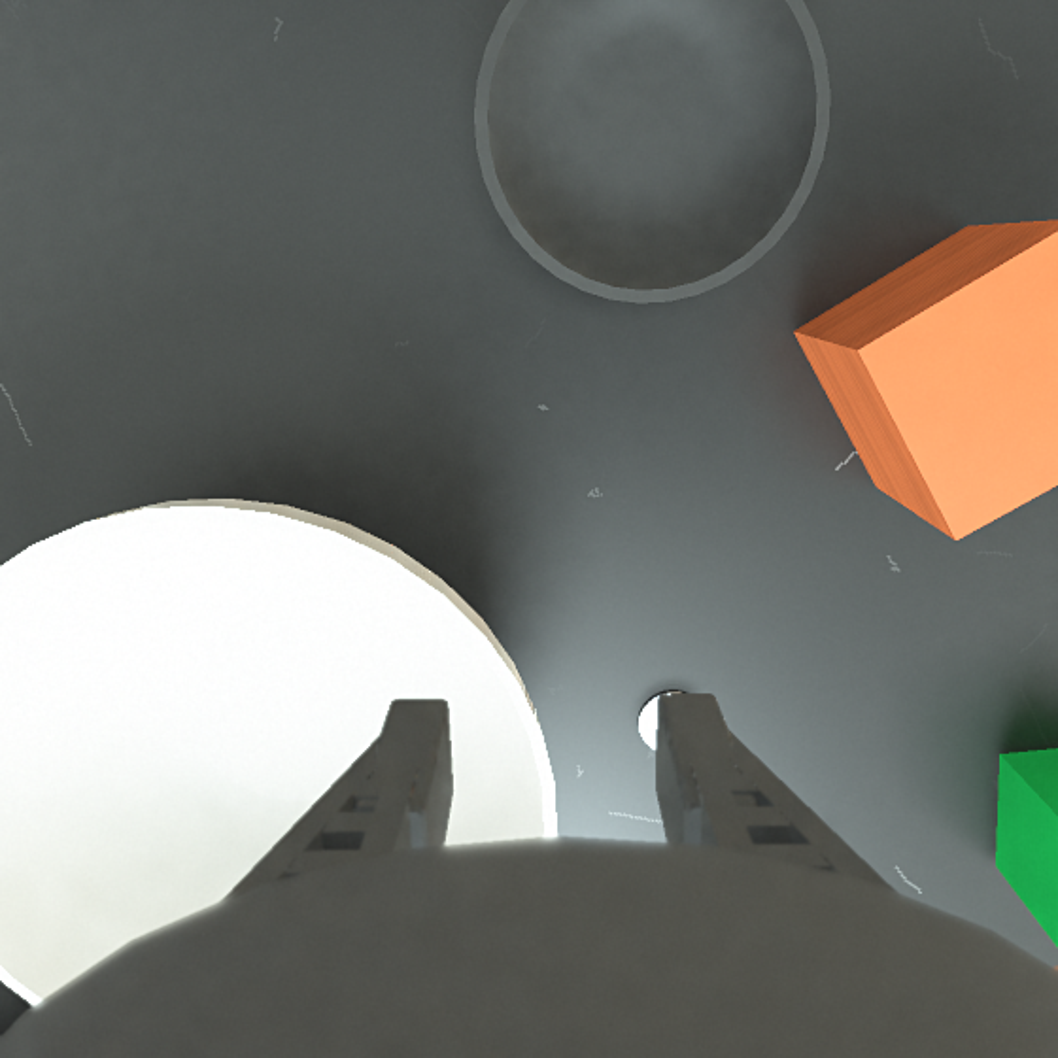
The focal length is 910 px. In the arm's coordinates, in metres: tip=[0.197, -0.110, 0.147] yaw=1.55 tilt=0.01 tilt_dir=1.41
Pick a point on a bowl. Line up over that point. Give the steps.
Bowl: pixel (650, 136)
Where the gripper would land: (543, 500)
Offset right in the image ≈ 0.028 m
Offset up in the image ≈ 0.093 m
Image right, in the arm's axes = (cos(yaw), sin(yaw)) = (cos(1.55), sin(1.55)) = (0.021, 1.000)
Image up, in the arm's axes = (-sin(yaw), cos(yaw)) = (-1.000, 0.021)
Move = offset right × image right + offset up × image up = 0.028 × (0.021, 1.000) + 0.093 × (-1.000, 0.021) = (-0.092, 0.030) m
Target = tip + move = (0.197, -0.110) + (-0.092, 0.030) = (0.105, -0.080) m
Distance to move = √((-0.092)² + 0.030²) = 0.097 m
Lined up to begin with (within 0.02 m)? 0.097 ≥ 0.02, so no
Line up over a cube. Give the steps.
Cube: pixel (953, 375)
Where the gripper would land: (543, 500)
Offset right in the image ≈ 0.087 m
Offset up in the image ≈ 0.039 m
Image right, in the arm's axes = (cos(yaw), sin(yaw)) = (cos(1.55), sin(1.55)) = (0.021, 1.000)
Image up, in the arm's axes = (-sin(yaw), cos(yaw)) = (-1.000, 0.021)
Move = offset right × image right + offset up × image up = 0.087 × (0.021, 1.000) + 0.039 × (-1.000, 0.021) = (-0.037, 0.088) m
Target = tip + move = (0.197, -0.110) + (-0.037, 0.088) = (0.160, -0.022) m
Distance to move = √((-0.037)² + 0.088²) = 0.095 m
Lined up to begin with (within 0.02 m)? 0.095 ≥ 0.02, so no
